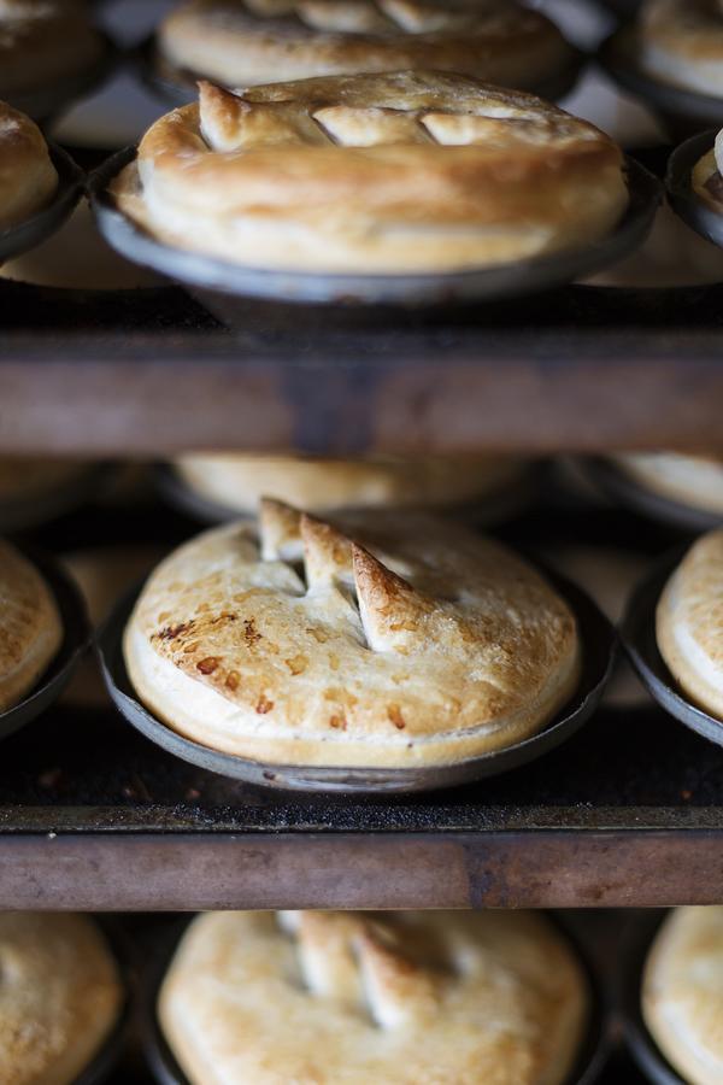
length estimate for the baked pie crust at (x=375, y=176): 4.7 inches
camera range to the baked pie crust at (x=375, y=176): 17.2 inches
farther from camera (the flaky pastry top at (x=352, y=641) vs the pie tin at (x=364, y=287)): the flaky pastry top
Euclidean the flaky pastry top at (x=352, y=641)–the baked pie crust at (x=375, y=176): 5.1 inches
